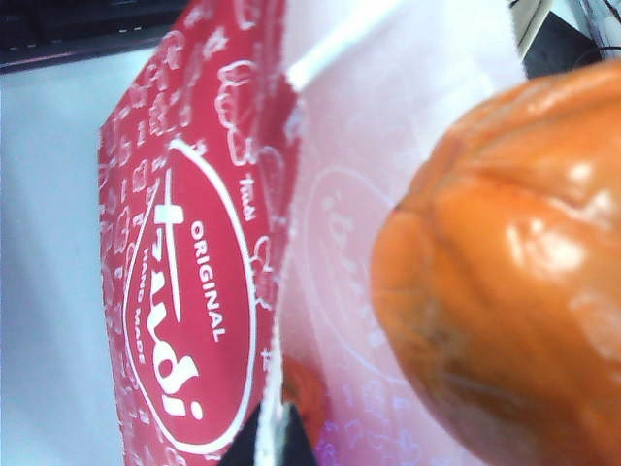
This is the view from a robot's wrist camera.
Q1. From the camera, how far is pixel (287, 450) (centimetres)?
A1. 8.0 cm

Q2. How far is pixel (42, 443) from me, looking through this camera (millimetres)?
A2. 282 mm

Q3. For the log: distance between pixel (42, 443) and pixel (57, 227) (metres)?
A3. 0.141 m

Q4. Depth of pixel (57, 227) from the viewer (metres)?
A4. 0.306 m

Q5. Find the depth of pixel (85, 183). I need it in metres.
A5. 0.318 m

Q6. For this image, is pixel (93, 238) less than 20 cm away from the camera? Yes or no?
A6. No

